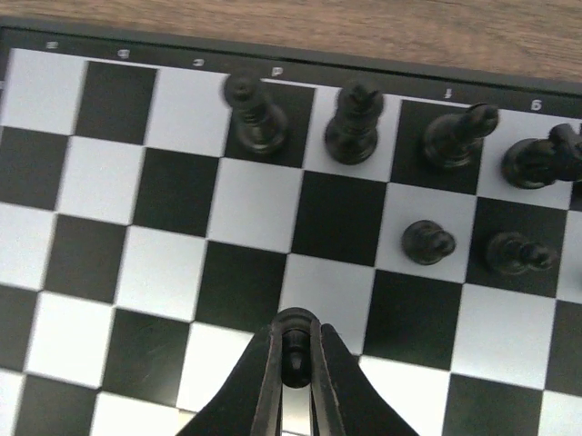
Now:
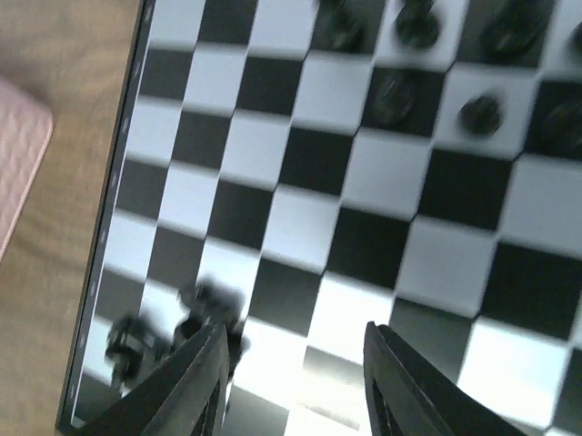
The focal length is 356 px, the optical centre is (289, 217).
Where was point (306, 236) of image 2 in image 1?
hidden
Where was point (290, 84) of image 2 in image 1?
[202, 198]
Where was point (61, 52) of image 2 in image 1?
out of view
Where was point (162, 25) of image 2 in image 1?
[21, 113]
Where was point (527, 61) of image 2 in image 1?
[463, 183]
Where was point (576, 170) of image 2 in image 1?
[520, 299]
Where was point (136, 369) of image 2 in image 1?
out of view
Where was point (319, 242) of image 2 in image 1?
hidden
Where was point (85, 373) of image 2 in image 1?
out of view
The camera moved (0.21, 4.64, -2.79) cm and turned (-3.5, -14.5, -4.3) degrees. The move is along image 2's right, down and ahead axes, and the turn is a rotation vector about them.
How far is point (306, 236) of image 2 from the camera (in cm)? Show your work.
Same point in image 1: hidden, so can't triangulate
Depth: about 16.2 cm
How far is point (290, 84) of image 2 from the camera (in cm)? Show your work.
Same point in image 1: (202, 198)
Lens distortion: small
Without the rotation = (202, 198) rotated by (3.5, 14.5, 4.3) degrees = (296, 174)
Parallax in y = 174 - 84 = 90 px
Pixels from centre = 174 - 217 = -43 px
Depth = (focal length * move down - pixels from centre * move ahead) / parallax = (356 * 4.64 - (-43) * (-2.79)) / 90 = (1651.84 - 119.97) / 90 = 1531.87 / 90 = 17.0 cm
